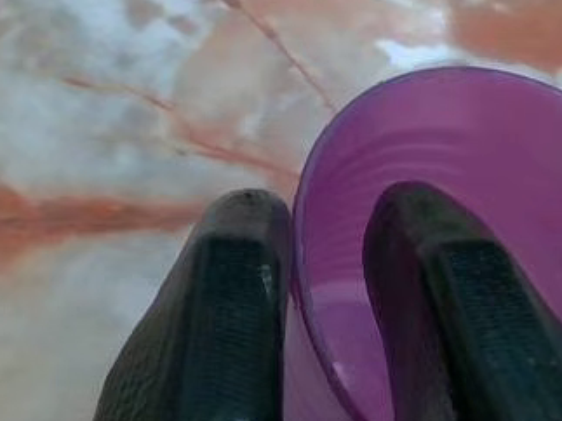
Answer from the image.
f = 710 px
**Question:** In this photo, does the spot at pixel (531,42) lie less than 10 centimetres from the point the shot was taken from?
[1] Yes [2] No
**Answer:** [2] No

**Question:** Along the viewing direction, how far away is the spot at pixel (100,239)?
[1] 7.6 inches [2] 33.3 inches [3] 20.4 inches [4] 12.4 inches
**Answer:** [1] 7.6 inches

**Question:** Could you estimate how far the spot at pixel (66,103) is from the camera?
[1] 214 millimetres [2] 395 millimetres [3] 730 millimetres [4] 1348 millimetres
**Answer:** [1] 214 millimetres

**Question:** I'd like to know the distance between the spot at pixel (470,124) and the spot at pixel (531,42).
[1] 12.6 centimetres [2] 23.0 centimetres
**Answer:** [1] 12.6 centimetres

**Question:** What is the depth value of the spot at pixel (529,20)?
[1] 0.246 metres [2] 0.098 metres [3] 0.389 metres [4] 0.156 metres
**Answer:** [1] 0.246 metres

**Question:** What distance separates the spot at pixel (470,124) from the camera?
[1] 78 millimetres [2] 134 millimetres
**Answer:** [2] 134 millimetres

